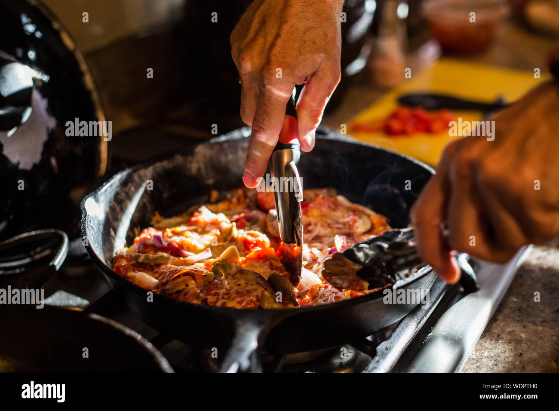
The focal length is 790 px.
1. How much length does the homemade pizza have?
Lengthwise, the homemade pizza comes in at around 24.4 centimeters.
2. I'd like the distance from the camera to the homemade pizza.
Relative to the camera, the homemade pizza sits at a depth of 70.3 centimeters.
